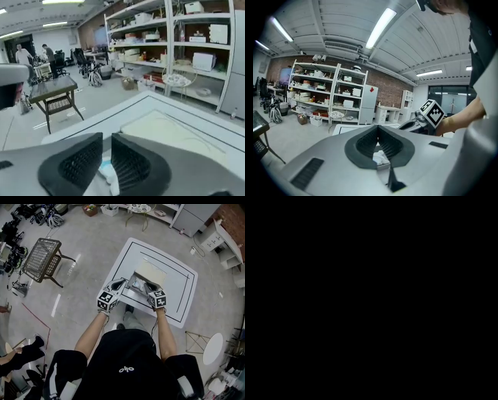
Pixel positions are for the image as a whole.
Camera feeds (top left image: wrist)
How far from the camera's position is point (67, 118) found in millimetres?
1689

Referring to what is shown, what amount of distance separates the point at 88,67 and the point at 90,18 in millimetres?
2529

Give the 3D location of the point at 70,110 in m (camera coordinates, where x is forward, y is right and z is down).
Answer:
(1.897, -1.013, 0.257)

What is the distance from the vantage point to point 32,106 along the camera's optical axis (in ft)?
6.30

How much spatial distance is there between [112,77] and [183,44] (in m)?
2.33

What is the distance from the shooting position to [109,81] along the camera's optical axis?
3003mm

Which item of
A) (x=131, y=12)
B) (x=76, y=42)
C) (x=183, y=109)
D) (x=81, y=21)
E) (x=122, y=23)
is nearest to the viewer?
(x=183, y=109)

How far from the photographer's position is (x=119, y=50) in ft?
9.87

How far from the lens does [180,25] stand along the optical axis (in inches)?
68.09

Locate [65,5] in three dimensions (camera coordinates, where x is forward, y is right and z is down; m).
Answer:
(2.626, -2.083, -3.461)

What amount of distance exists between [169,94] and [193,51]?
105.2 cm

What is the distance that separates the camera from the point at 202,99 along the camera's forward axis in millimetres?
1572

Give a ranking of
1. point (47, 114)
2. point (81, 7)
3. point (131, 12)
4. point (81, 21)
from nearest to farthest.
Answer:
point (47, 114) < point (131, 12) < point (81, 7) < point (81, 21)

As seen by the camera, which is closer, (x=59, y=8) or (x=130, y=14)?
(x=130, y=14)

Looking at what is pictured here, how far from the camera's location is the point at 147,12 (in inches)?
81.50

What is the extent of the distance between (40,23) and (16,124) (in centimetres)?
476.7

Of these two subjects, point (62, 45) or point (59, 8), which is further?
point (62, 45)

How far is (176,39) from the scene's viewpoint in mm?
1937

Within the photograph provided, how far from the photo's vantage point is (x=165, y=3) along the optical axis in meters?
1.27

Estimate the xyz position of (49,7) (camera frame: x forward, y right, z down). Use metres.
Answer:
(2.381, -2.622, -3.293)

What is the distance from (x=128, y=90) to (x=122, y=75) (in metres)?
0.69

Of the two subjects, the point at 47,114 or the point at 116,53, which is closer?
the point at 47,114

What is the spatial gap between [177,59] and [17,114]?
3.56 m
